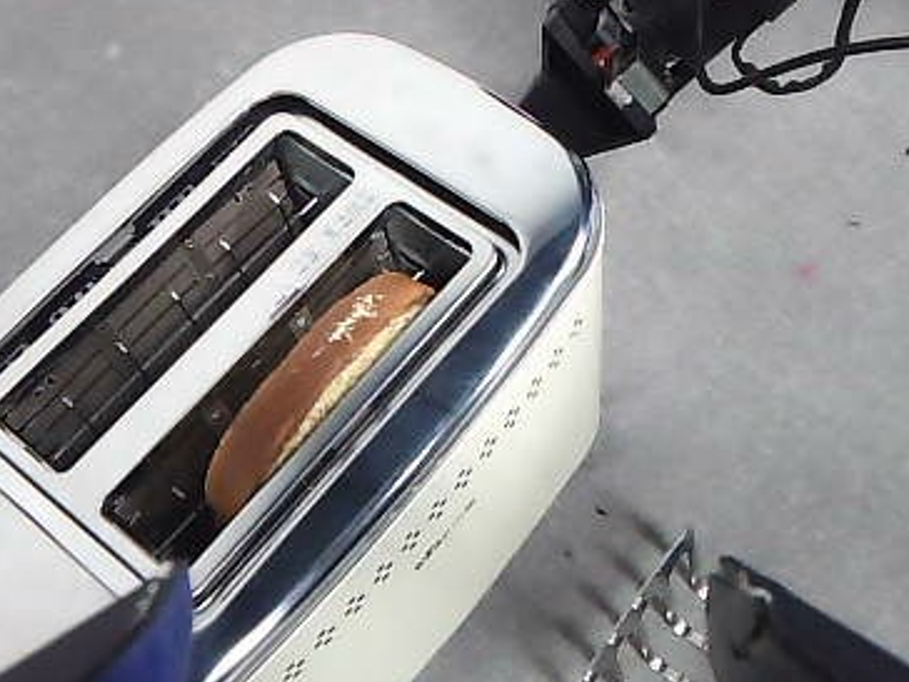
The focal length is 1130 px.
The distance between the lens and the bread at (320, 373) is 0.359 metres.
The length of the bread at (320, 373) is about 0.098 metres.
